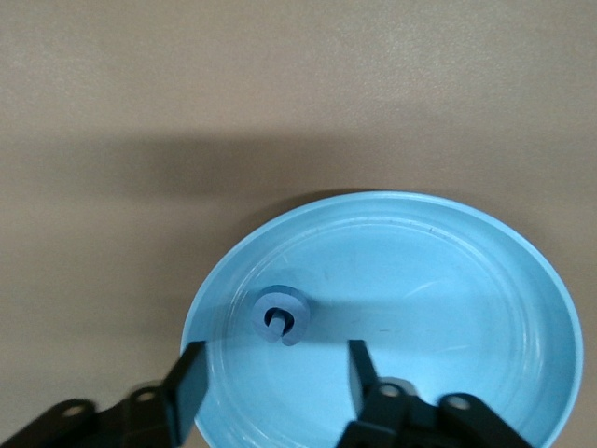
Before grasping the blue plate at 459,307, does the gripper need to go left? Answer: Nope.
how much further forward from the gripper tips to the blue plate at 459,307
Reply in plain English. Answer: 25 millimeters from the fingertips.
